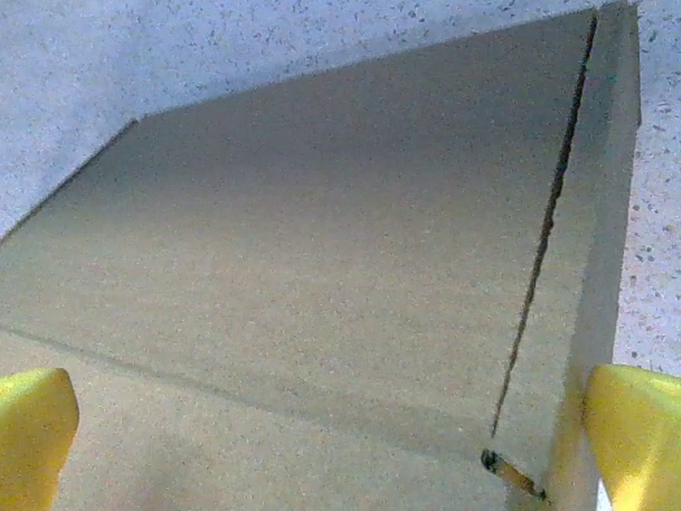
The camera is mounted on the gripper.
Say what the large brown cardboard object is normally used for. It is normally used for packing, storing or carrying things.
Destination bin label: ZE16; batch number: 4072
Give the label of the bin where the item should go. The item should go to the bin labelled ZE16.
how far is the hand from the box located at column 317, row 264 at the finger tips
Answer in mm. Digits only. 55
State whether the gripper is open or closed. It is open.
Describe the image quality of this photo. The photo is grainy and slightly soft, with washed-out colours.
